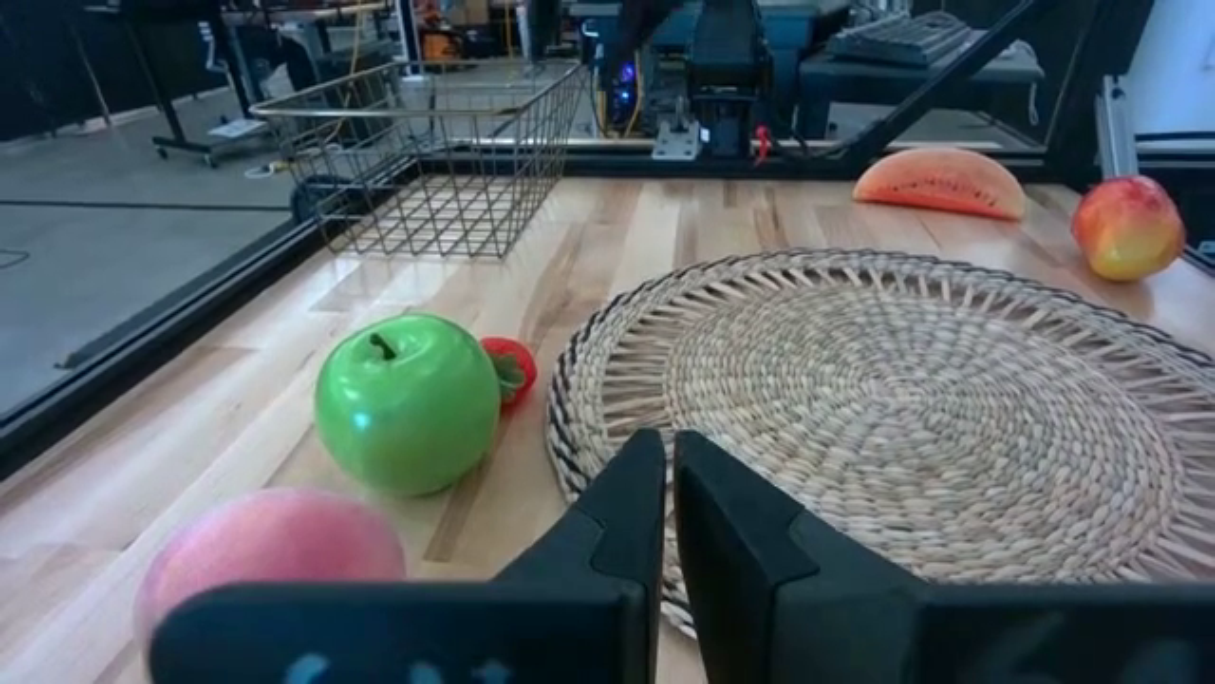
1. I want to know how far the watermelon slice is from the camera. Report lengths in centimeters.
about 51.8 cm
2. Find the true width of the green apple located at [407, 382]. Report lengths in centimeters.
about 7.1 cm
3. Let me check the distance from the watermelon slice located at [946, 179] to the red-orange apple located at [1128, 230]. Report lengths in centimeters.
about 15.2 cm
